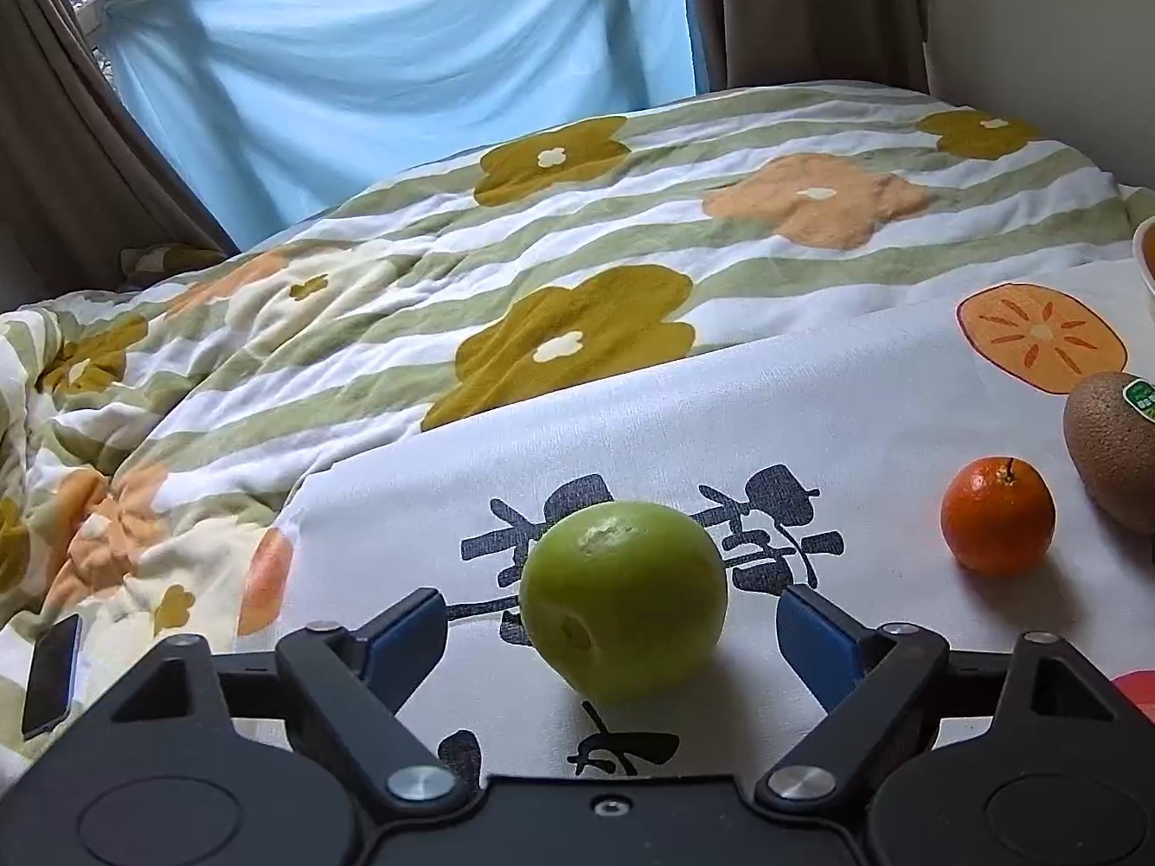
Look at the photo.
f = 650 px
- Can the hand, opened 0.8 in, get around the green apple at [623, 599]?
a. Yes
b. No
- b.
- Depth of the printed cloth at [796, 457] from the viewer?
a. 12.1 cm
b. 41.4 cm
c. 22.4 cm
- c.
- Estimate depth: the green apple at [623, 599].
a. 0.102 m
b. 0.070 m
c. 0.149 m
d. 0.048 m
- c.
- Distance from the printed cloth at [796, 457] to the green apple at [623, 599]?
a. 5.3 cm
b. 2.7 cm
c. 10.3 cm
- c.
